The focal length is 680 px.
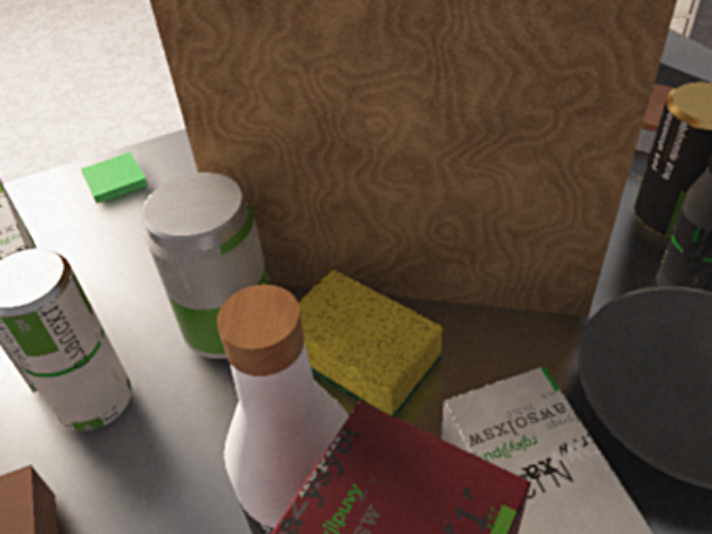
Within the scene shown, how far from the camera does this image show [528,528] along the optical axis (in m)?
0.36

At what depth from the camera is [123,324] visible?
0.55m

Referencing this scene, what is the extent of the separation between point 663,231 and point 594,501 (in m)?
0.30

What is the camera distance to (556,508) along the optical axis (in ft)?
1.19

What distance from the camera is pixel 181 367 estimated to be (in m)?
0.52

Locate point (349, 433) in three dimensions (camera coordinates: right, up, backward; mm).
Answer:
(-2, -58, -240)

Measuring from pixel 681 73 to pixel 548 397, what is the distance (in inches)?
20.55

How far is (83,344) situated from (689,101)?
47.5 centimetres

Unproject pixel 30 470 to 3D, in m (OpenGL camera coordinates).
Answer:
(-0.197, -0.123, -0.426)

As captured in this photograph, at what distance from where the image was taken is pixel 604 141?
1.350 ft

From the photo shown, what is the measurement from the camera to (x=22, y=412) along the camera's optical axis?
50.4cm

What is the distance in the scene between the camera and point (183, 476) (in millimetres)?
461

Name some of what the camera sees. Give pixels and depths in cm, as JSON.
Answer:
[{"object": "bowl", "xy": [706, 388], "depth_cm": 47.4}, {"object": "can", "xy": [57, 337], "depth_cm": 41.6}, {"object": "tile", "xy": [113, 178], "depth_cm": 67.1}]

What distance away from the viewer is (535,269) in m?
0.50
